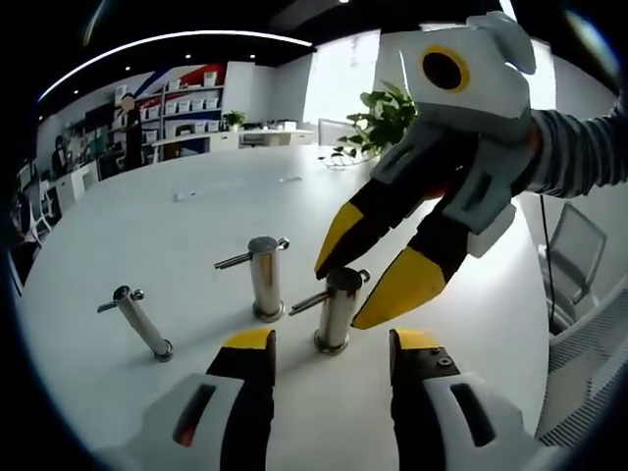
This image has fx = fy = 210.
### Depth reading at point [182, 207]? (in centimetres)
29.6

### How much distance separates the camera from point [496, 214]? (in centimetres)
7.1

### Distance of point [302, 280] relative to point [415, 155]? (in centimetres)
14.6

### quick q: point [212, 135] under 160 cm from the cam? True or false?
false

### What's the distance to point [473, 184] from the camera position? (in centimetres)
8.2

